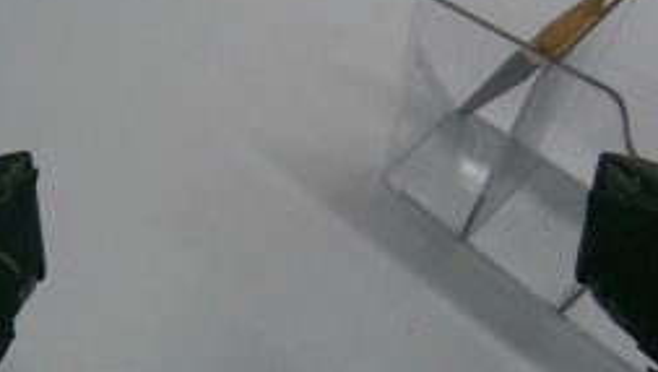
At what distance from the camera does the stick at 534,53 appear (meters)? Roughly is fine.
0.15
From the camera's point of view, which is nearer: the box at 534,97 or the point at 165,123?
box at 534,97
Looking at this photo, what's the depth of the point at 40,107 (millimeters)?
263
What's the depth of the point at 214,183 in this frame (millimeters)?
243
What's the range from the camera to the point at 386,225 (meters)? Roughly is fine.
0.24
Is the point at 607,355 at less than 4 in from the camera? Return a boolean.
false
